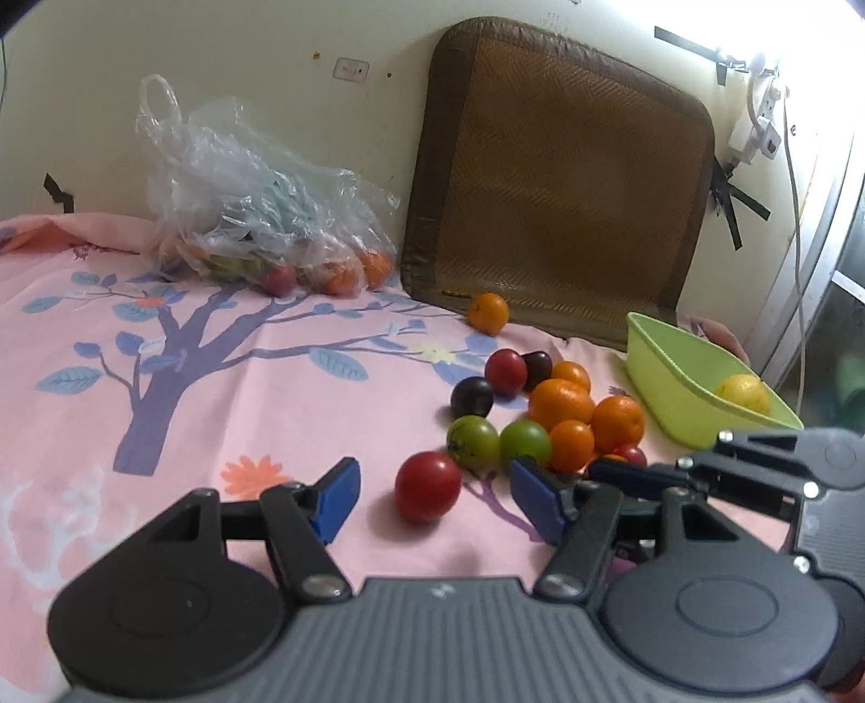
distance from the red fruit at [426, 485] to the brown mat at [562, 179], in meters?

The real-world distance between the red fruit at [426, 485] and the brown mat at [562, 179] is approximately 0.366 meters.

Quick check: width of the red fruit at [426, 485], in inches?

From the image, the width of the red fruit at [426, 485] is estimated at 1.1 inches.

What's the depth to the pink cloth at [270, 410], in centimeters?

The pink cloth at [270, 410] has a depth from the camera of 19.1 centimeters.

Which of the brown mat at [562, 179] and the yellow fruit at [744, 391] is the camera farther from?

Comparing the yellow fruit at [744, 391] and the brown mat at [562, 179], the more distant object is the brown mat.

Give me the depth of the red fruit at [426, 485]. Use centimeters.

Relative to the camera, the red fruit at [426, 485] sits at a depth of 15.3 centimeters.

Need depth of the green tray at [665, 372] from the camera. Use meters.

The estimated depth of the green tray at [665, 372] from the camera is 0.274 meters.

